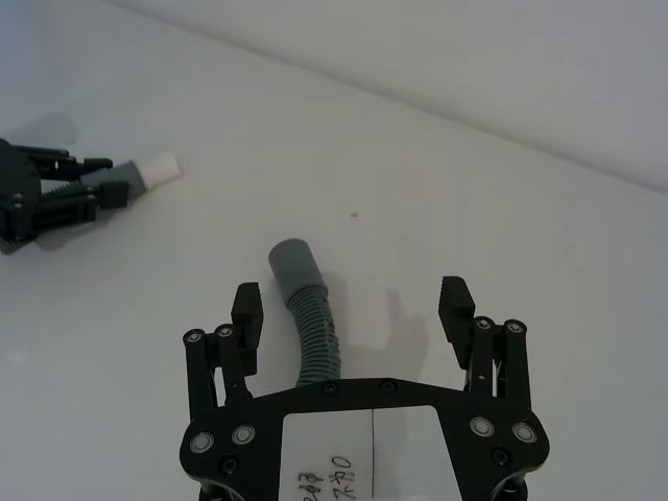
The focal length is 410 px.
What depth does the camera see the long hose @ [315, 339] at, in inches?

8.4

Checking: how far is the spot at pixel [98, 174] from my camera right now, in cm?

27.9

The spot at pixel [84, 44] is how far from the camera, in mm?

410

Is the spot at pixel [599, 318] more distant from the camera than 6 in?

yes

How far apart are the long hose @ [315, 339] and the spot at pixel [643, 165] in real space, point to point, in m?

0.301

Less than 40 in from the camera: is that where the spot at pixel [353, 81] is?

yes

